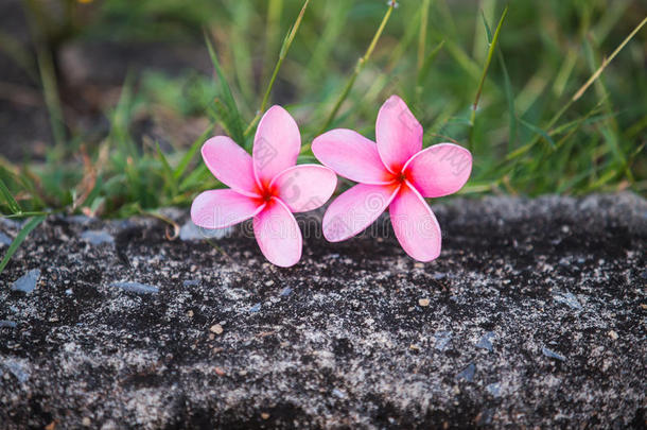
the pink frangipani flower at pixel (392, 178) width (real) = 0.065 m.
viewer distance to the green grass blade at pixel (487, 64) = 0.367 m.
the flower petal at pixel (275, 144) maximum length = 0.034 m.
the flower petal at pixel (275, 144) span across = 0.020 m.
